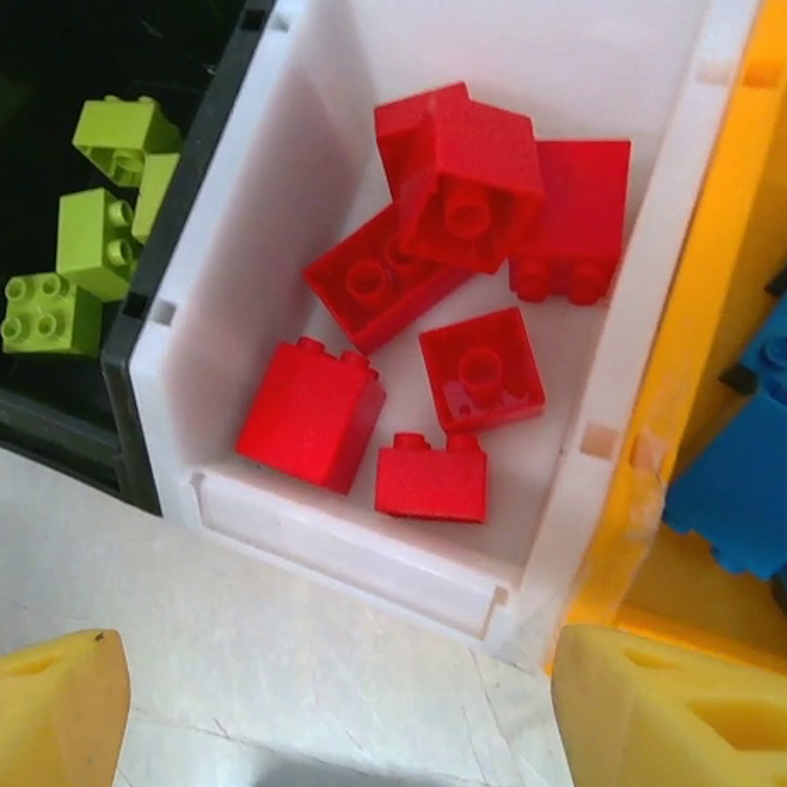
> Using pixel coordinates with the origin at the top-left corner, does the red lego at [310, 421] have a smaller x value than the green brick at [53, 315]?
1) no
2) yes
1
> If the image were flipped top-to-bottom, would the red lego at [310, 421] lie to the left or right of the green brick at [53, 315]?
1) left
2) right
2
